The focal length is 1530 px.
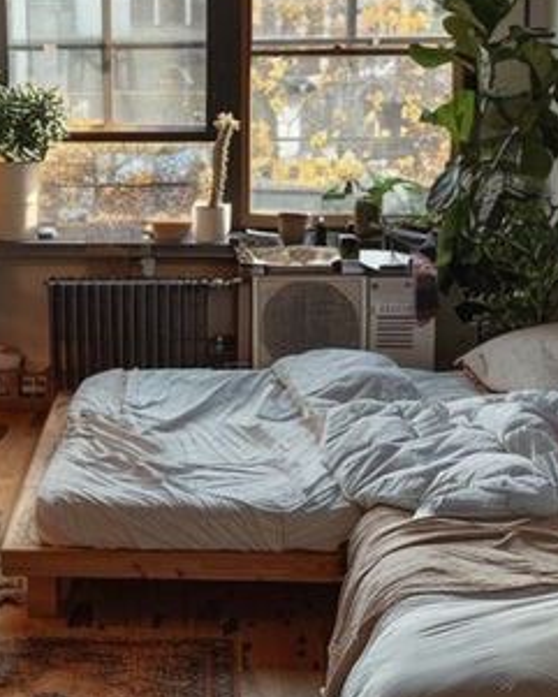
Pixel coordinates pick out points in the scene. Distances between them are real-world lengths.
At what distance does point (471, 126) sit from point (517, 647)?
3019 millimetres

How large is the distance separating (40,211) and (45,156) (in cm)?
38

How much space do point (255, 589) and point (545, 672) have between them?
72.4 inches

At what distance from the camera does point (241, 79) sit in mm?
6902

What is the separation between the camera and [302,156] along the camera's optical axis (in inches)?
277

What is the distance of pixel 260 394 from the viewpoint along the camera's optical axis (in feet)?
19.3

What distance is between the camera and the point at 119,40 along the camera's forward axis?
6.89 metres

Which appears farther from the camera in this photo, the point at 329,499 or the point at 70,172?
the point at 70,172

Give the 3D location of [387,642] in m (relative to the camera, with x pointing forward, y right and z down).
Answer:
(3.86, 0.27, 0.73)

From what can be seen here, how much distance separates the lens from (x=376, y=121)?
6985 mm

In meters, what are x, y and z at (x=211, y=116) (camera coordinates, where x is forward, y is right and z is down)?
(6.97, -0.31, -1.06)

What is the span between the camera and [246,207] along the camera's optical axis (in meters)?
7.08

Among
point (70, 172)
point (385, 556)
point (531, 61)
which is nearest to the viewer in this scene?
point (385, 556)

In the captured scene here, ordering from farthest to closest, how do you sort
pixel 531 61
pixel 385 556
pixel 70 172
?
pixel 70 172 → pixel 531 61 → pixel 385 556

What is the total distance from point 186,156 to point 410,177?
104 cm

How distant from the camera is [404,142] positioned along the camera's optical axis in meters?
7.02

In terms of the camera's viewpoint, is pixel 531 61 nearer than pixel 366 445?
No

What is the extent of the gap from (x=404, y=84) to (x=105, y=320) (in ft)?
5.66

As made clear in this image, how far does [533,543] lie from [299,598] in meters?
1.09

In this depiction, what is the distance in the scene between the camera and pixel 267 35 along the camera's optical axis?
6.88 meters

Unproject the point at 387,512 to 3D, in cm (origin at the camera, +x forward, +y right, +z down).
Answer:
(469, 33, 50)

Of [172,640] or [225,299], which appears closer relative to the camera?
[172,640]

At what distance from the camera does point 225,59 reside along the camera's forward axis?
271 inches
